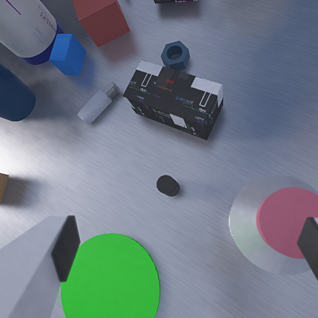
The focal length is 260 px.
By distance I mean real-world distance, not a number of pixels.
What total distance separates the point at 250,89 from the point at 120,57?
0.491 feet

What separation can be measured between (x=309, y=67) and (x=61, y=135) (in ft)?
0.868

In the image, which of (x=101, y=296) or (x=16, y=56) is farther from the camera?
(x=16, y=56)

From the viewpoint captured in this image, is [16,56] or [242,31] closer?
[242,31]

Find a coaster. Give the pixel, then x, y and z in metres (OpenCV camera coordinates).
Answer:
(111, 280), at (-0.043, 0.111, 0.235)

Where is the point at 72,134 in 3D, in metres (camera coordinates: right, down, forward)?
(-0.097, -0.027, 0.289)

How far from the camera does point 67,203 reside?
27.0 cm

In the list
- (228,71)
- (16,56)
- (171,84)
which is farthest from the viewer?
(16,56)

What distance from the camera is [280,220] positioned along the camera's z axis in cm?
11.1

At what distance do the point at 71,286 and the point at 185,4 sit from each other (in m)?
0.322

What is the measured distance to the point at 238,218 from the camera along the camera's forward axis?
14.2 centimetres

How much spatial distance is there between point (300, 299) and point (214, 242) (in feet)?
0.251

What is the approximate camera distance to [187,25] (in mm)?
287

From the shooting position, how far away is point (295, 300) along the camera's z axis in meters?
0.200

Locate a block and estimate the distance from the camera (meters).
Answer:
(67, 54), 0.282 meters

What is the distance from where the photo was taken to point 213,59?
0.269 metres

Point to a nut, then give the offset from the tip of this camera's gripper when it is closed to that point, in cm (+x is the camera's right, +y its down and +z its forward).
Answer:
[173,51], offset (0.4, -14.2, 18.2)

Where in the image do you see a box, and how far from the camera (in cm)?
[175,99], 22.3 cm

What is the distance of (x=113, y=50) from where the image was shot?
304 mm

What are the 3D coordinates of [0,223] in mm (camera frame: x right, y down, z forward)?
(-173, 71, 284)

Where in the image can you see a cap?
(167,185)

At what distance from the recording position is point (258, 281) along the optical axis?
0.209 metres

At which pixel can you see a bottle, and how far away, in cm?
(275,222), 11.2 cm
